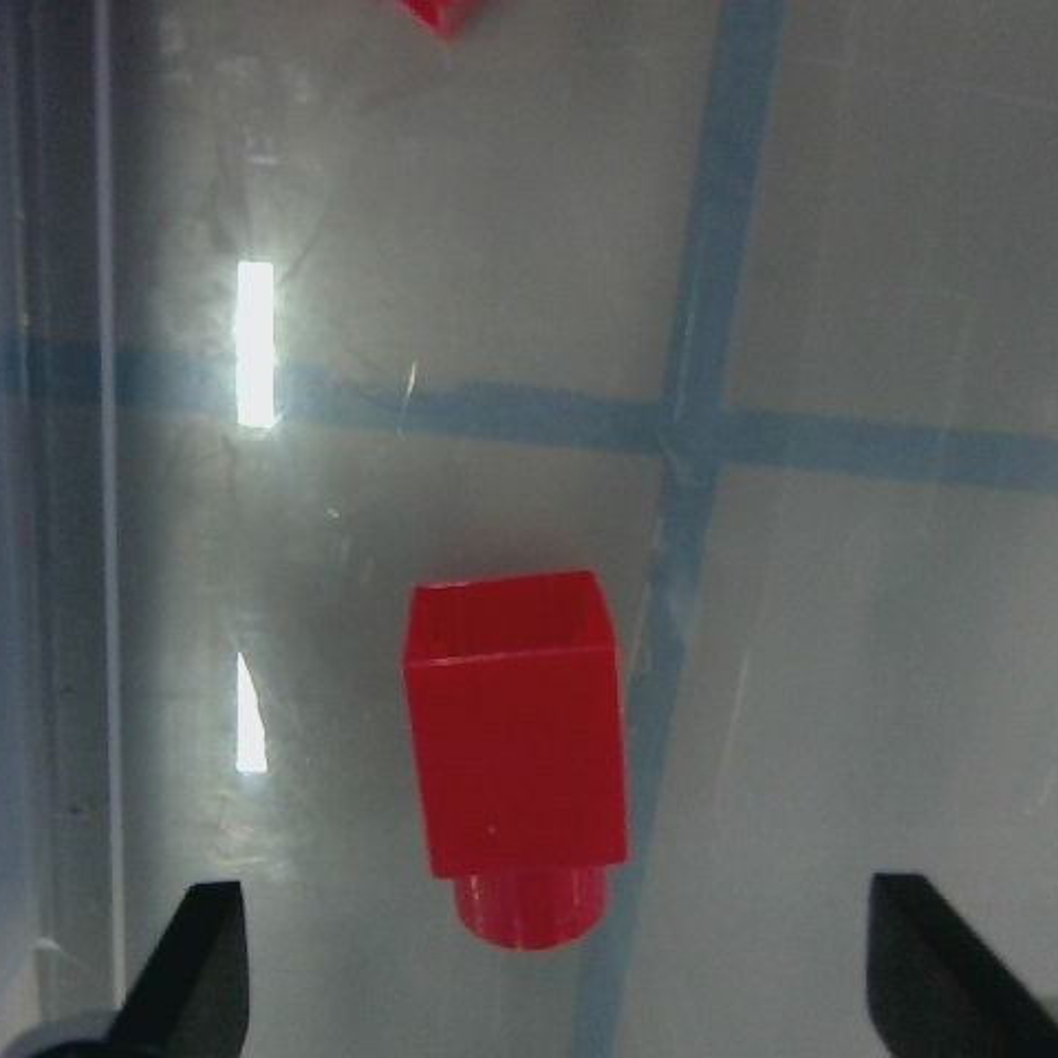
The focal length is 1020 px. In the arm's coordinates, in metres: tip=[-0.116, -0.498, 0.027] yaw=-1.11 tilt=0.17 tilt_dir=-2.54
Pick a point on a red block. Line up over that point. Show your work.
Red block: at (514, 761)
Going straight down, the gripper lands at: (550, 899)
Offset right in the picture ≈ -0.005 m
Offset up in the picture ≈ 0.027 m
Picture right, in the arm's axes = (cos(yaw), sin(yaw)) = (cos(-1.11), sin(-1.11)) = (0.445, -0.896)
Picture up, in the arm's axes = (-sin(yaw), cos(yaw)) = (0.896, 0.445)
Move = offset right · picture right + offset up · picture up = -0.005 · (0.445, -0.896) + 0.027 · (0.896, 0.445) = (0.022, 0.016) m
Goal = tip + move = (-0.116, -0.498) + (0.022, 0.016) = (-0.094, -0.482) m
Distance to move = √(0.022² + 0.016²) = 0.027 m
Lined up already (within 0.02 m)? 0.027 ≥ 0.02, so no
